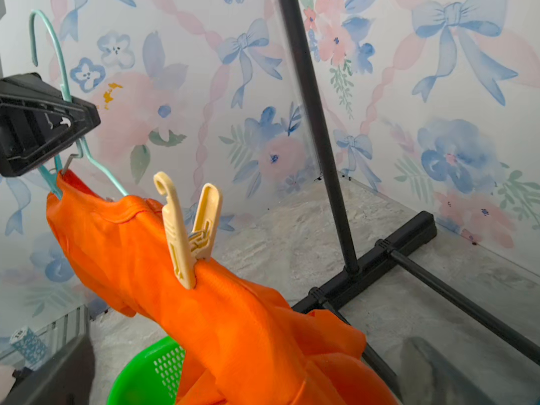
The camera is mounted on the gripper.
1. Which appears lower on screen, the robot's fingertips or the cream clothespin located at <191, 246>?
The robot's fingertips
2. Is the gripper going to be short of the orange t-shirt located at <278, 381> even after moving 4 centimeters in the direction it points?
No
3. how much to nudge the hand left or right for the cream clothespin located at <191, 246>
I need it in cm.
Left: 3.4 centimeters
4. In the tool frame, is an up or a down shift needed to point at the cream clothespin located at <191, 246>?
Down
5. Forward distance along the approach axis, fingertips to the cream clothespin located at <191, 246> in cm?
8.2 centimeters
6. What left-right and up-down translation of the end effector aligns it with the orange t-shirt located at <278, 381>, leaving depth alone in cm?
Right: 1.0 centimeters, down: 5.5 centimeters
